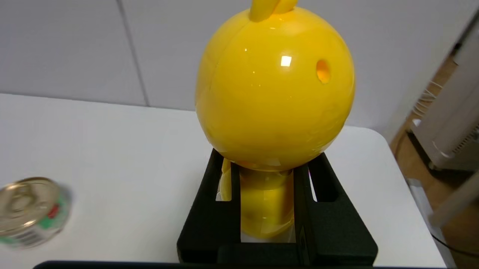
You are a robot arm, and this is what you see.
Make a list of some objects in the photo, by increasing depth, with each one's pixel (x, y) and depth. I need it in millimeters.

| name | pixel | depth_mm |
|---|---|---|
| small tin can | [33, 210] | 239 |
| white appliance | [448, 132] | 1145 |

